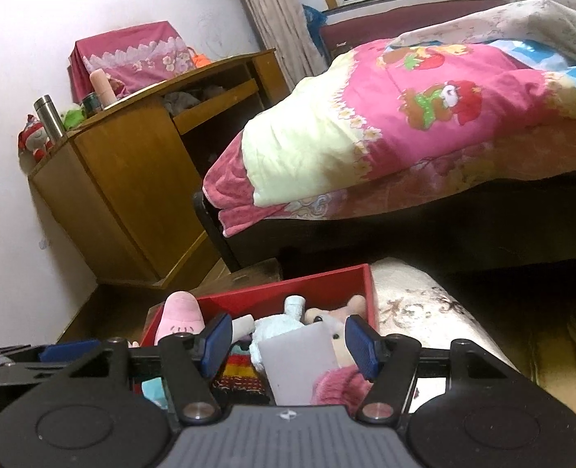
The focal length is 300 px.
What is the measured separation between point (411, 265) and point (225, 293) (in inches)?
10.39

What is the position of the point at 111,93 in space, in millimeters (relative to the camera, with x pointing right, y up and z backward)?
(-611, 498, -852)

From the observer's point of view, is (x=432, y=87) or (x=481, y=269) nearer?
(x=432, y=87)

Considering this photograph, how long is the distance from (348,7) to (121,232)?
8.704 ft

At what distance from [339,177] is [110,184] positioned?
63.0 centimetres

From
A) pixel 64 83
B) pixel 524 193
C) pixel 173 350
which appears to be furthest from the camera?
pixel 64 83

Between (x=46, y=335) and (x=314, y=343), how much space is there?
1.125 m

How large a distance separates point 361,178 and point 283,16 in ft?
8.231

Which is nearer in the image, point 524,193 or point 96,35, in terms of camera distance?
point 524,193

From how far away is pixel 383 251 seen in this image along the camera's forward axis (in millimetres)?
449

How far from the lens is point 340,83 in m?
0.470

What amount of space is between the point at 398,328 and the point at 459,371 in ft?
0.855

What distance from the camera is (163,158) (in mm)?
867

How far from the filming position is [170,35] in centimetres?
132.1

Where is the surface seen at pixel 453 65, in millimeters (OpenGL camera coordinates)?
(222, 230, -322)

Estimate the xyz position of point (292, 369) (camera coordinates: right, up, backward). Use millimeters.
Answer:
(4, -108, -228)

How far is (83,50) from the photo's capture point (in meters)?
0.883

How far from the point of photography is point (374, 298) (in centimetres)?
29.0

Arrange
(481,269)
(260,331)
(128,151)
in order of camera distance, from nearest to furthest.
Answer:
(260,331), (481,269), (128,151)

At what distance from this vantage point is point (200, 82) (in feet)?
3.702

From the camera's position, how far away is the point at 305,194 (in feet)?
1.377

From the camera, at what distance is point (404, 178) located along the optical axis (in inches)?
14.77

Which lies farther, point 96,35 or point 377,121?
point 96,35
